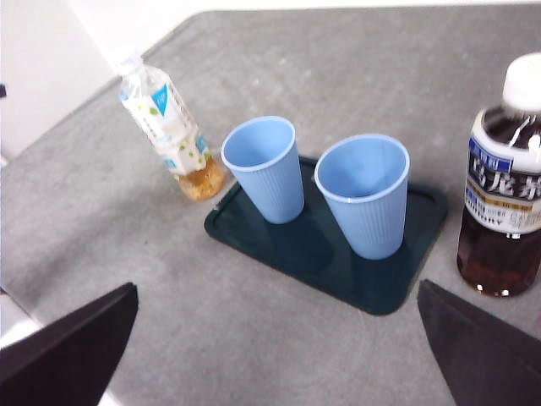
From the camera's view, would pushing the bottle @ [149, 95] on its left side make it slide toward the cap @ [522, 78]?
Yes.
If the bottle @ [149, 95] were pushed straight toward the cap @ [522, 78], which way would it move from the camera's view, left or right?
Right.
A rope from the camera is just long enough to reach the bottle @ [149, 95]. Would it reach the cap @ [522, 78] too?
Yes.
